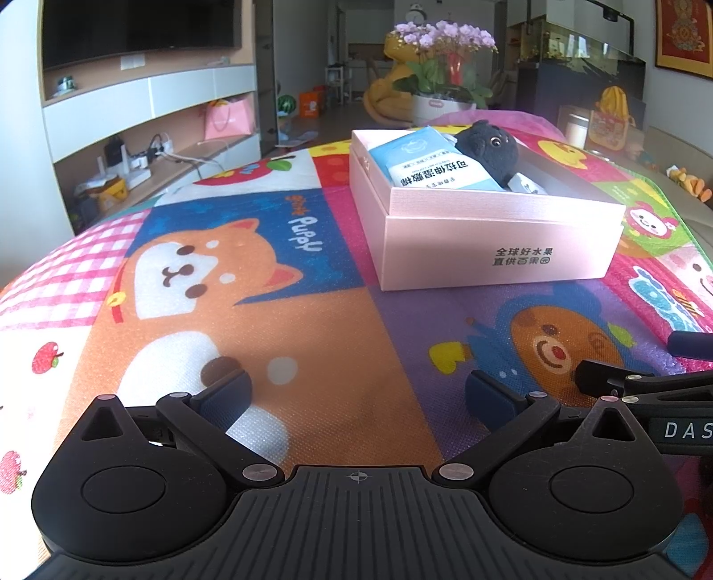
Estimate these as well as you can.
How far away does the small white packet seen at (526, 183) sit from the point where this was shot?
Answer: 27.7 cm
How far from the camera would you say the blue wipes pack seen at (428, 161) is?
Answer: 21.2 cm
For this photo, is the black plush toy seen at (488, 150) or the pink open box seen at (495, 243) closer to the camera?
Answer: The pink open box
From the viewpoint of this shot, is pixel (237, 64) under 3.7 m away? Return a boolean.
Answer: True
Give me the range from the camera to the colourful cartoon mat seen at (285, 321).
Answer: 19.1 cm
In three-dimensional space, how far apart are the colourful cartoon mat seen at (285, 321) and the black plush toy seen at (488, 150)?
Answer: 24.0 cm
